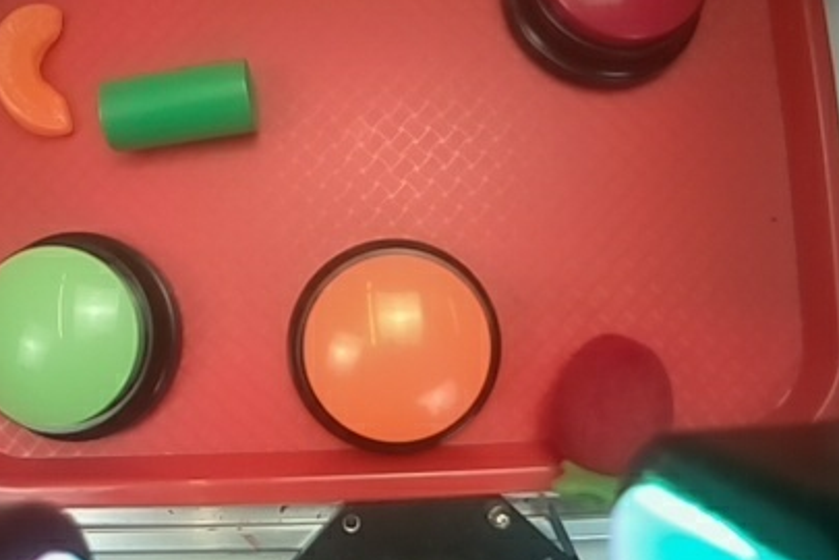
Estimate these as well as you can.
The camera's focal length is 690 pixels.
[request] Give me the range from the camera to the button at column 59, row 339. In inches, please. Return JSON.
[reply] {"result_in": 10.2}
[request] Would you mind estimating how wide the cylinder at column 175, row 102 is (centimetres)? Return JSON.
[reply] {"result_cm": 2.9}
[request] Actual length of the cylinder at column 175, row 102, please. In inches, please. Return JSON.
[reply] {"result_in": 2.5}
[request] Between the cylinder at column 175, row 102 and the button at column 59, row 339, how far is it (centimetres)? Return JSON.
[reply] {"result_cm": 10.4}
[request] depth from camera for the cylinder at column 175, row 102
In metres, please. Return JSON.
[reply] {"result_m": 0.273}
